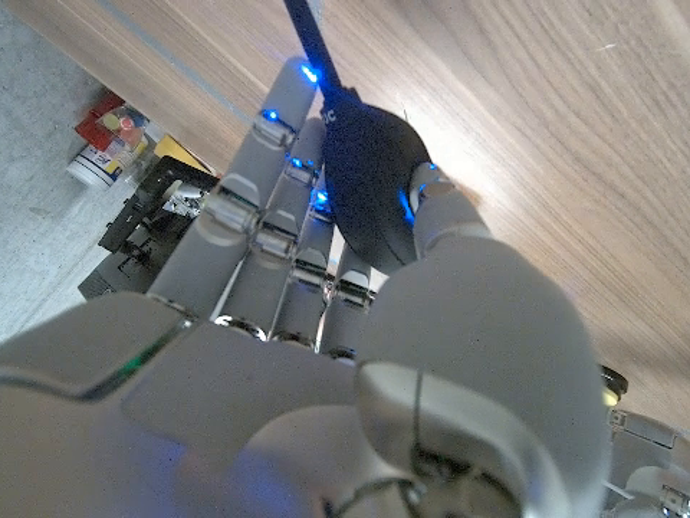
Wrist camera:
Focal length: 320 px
### What's the depth of the point at (532,130) in this frame?
243 mm.

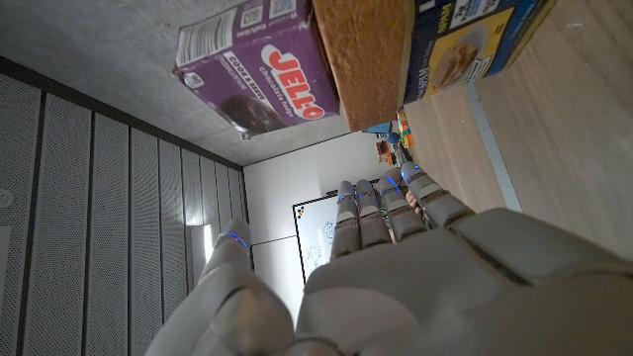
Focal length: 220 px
### What's the depth of the point at (228,64) in this frame?
128 mm.

